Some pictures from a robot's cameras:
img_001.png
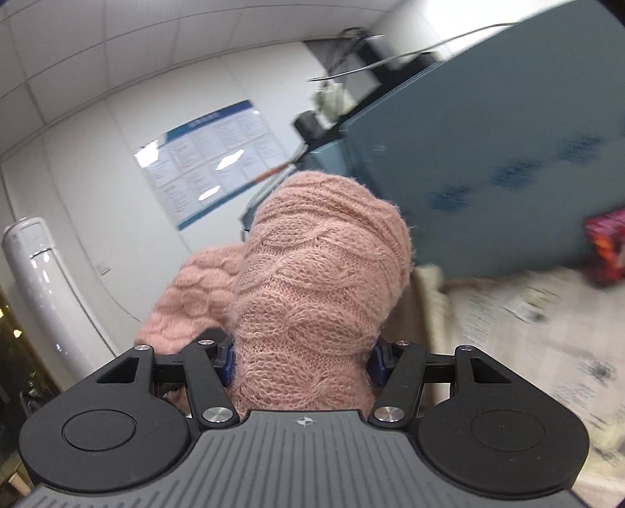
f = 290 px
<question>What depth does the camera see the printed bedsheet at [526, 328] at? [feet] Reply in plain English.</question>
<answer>It's roughly 0.7 feet from the lens.</answer>
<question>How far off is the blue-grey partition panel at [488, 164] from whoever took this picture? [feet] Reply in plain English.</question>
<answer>Roughly 0.8 feet from the viewpoint.</answer>
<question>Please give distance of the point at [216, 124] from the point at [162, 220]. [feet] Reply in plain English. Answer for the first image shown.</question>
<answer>approx 3.2 feet</answer>
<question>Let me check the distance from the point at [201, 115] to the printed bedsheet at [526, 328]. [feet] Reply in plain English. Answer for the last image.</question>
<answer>Best guess: 8.6 feet.</answer>
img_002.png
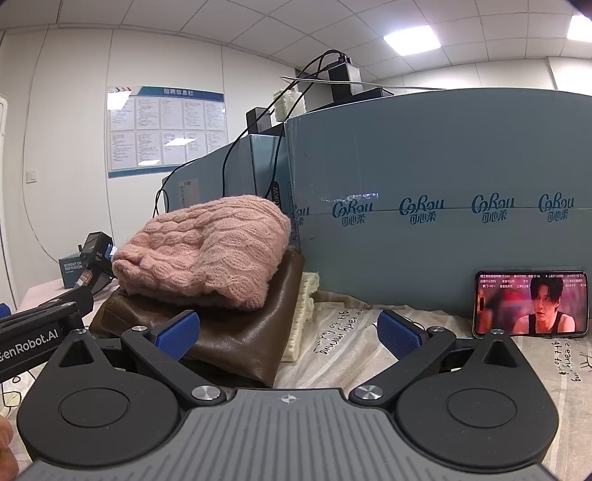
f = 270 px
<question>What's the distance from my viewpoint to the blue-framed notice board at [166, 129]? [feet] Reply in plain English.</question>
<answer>Maybe 6.7 feet.</answer>
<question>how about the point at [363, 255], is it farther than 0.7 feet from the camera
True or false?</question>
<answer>true</answer>
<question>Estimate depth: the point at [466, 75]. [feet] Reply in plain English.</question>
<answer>Roughly 8.9 feet.</answer>
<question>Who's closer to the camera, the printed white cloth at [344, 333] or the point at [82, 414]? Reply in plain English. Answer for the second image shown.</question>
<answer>It's the point at [82, 414].</answer>
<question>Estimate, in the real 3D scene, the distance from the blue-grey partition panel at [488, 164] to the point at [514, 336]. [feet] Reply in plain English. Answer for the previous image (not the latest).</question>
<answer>0.6 feet</answer>
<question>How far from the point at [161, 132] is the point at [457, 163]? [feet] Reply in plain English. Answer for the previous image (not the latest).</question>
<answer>That's roughly 7.8 feet.</answer>
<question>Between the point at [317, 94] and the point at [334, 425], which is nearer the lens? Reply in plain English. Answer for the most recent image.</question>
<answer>The point at [334, 425], I think.</answer>
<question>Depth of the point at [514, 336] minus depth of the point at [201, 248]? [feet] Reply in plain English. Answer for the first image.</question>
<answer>About -6.1 feet.</answer>
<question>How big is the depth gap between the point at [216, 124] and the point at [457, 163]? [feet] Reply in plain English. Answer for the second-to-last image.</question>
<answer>About 6.5 feet.</answer>
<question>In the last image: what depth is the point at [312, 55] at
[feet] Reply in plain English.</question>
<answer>9.4 feet.</answer>
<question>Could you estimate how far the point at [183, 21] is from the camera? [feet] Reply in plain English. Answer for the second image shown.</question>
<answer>It's roughly 5.7 feet from the lens.</answer>
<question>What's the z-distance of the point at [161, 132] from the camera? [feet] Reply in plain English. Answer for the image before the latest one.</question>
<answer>The depth is 6.6 feet.</answer>
